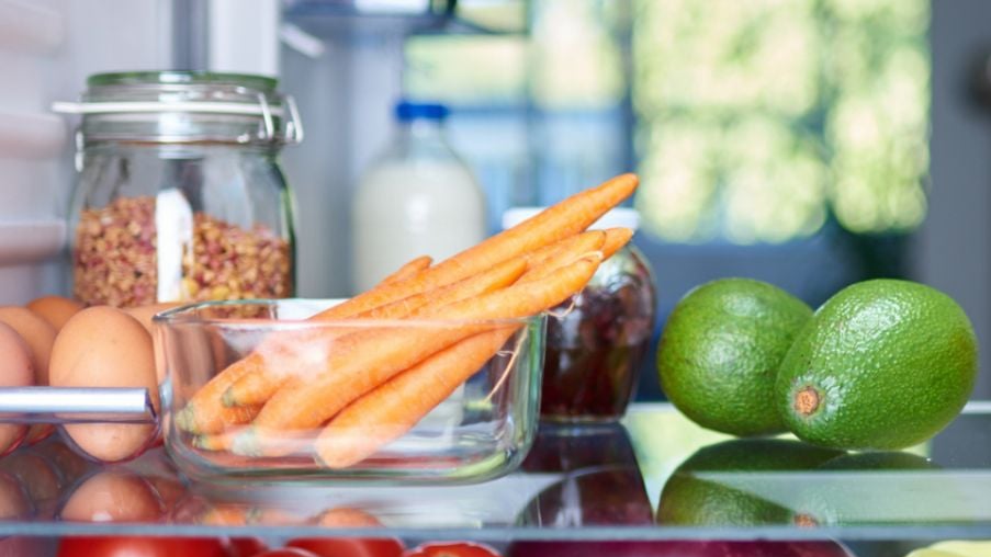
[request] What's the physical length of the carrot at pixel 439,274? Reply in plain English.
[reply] Judging from the image, the carrot at pixel 439,274 is about 20.6cm long.
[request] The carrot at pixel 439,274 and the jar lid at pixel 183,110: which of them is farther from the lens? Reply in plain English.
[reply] For the carrot at pixel 439,274 versus the jar lid at pixel 183,110, the deeper object is the jar lid.
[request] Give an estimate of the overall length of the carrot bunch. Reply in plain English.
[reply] The longest visible dimension of the carrot bunch is 18.6cm.
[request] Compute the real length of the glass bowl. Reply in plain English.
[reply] The length of the glass bowl is about 13.7cm.
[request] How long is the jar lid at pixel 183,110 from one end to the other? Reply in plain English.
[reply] End to end, the jar lid at pixel 183,110 spans about 11.5cm.
